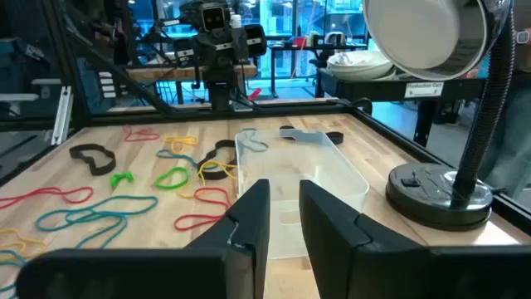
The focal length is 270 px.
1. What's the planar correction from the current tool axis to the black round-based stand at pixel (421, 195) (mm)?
right: 193 mm, then down: 124 mm
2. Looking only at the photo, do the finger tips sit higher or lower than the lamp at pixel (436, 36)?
lower
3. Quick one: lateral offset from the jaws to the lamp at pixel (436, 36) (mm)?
right: 140 mm
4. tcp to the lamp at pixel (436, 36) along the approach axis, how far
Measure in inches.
about 6.3 in
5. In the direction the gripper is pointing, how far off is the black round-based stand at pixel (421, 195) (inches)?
about 8.3 in
